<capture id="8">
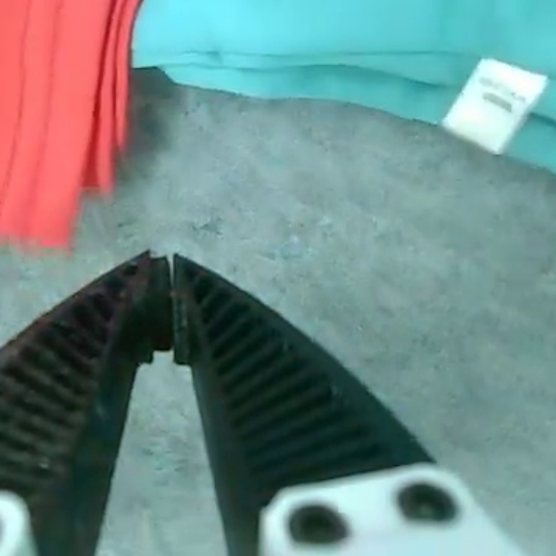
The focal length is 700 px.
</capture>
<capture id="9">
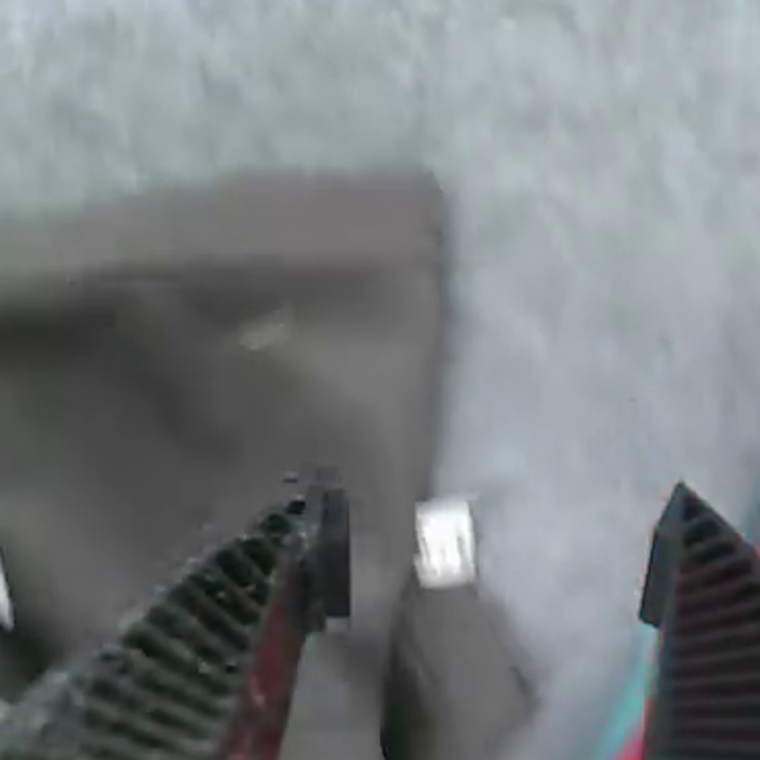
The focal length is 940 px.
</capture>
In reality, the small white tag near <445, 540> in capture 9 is 0.5 in wide.
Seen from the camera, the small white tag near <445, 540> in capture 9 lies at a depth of 8.2 in.
